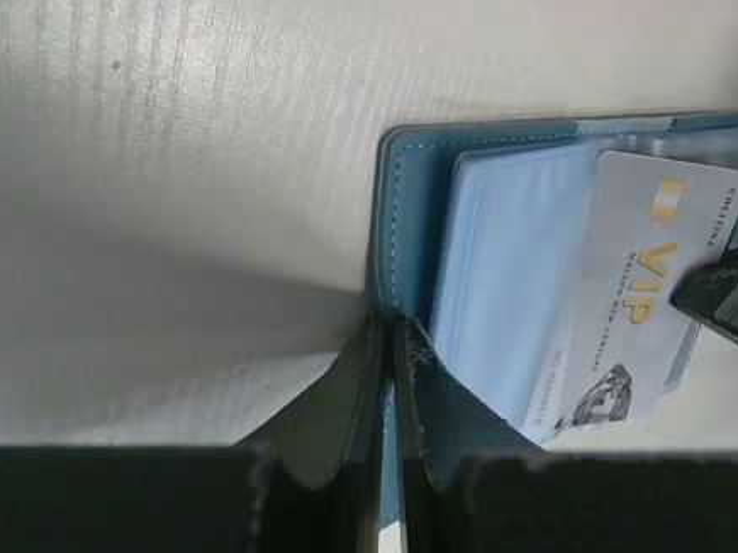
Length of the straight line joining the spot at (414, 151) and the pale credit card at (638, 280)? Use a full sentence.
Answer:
The actual distance between the spot at (414, 151) and the pale credit card at (638, 280) is close to 0.09 m.
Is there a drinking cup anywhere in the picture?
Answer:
No, there is no cup in view.
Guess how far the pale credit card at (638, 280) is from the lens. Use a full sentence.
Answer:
From the viewpoint of this photo, the pale credit card at (638, 280) is 0.19 m away.
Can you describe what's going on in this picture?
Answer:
Dark gripper jaws reach in from the bottom and meet at the edge of a teal, stitched holder on a pale surface. A light blue sleeve and a silvery card marked VIP sit at the holder, and another dark object touches the card from the right.
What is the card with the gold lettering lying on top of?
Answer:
A light blue sleeve
